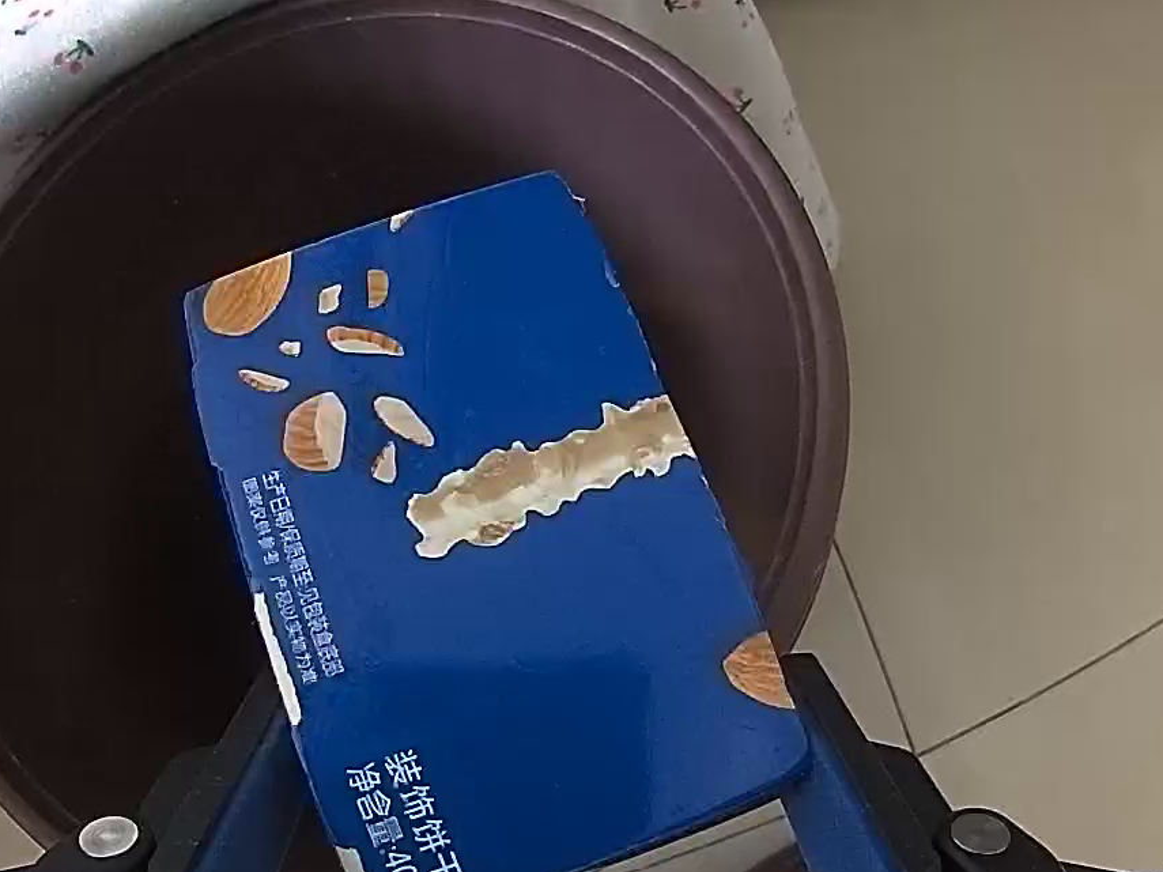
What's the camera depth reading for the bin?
Approx. 17.3 cm.
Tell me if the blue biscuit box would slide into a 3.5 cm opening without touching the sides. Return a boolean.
False
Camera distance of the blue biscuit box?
Approx. 10.2 cm.
